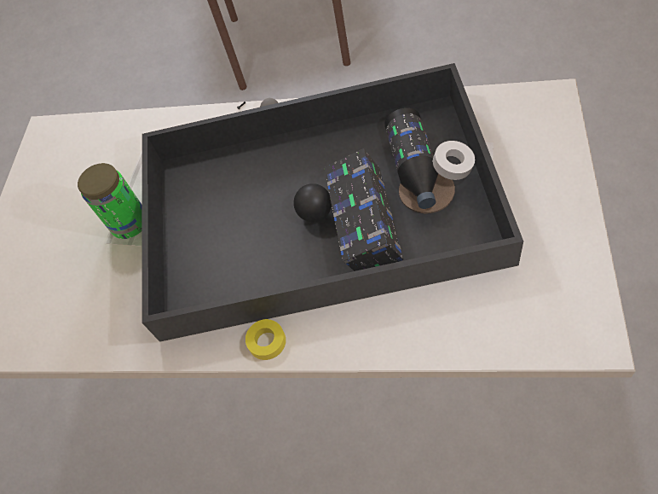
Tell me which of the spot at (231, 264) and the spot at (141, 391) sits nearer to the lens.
The spot at (231, 264) is the nearer one.

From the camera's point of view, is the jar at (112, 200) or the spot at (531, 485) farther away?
The farther one is the spot at (531, 485).

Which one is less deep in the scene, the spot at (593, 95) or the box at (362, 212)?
The box at (362, 212) is the nearer one.

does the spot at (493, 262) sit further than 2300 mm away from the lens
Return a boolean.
false

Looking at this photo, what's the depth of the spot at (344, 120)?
1251 mm from the camera.

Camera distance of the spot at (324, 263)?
Looks like 1090 mm.

